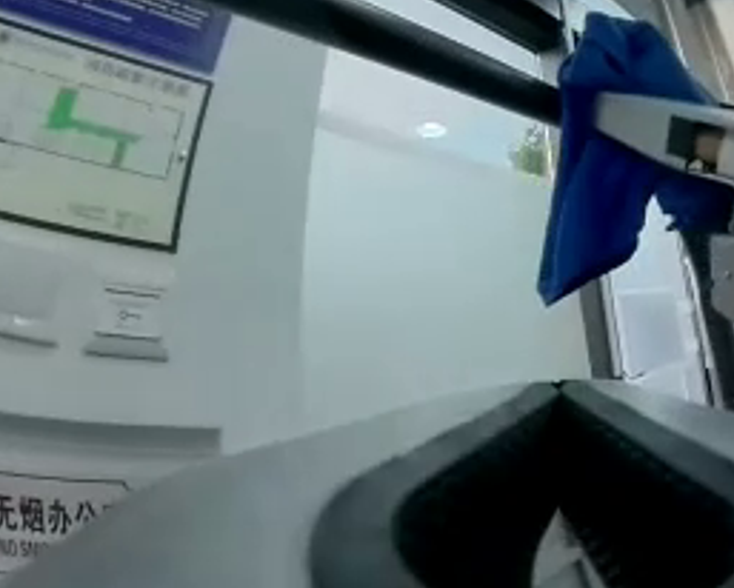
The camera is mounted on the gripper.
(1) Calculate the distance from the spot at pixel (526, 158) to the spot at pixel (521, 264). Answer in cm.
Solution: roughly 36.5 cm
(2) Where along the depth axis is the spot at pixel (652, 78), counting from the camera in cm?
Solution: roughly 17.1 cm
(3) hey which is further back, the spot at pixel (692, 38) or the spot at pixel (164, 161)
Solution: the spot at pixel (692, 38)
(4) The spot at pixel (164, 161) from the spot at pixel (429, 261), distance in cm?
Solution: roughly 65.6 cm
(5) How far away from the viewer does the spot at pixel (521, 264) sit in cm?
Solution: roughly 115.2 cm
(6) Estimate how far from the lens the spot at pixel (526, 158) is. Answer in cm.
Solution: roughly 124.5 cm
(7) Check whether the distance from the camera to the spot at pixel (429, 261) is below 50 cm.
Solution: no
